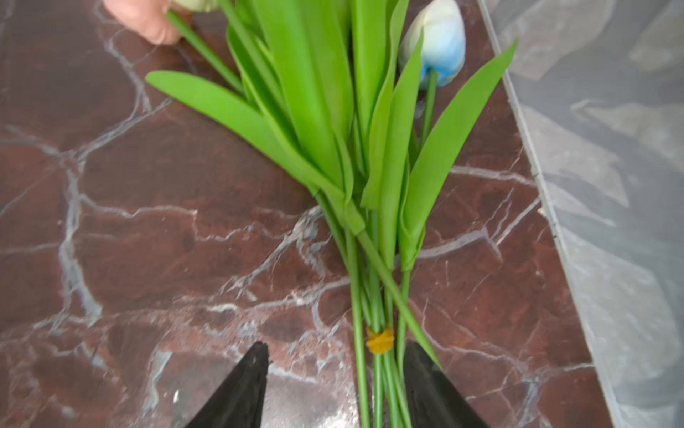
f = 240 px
Using the gripper's own axes, the move from the fingertips to the green stem at pixel (191,36) is 7 cm left, 11 cm up and 8 cm forward.
The distance between the lens and the flower at pixel (438,21) is 12 cm.
With respect to the gripper tips, the lateral displacement of the flower at pixel (438,21) is 6 cm right.
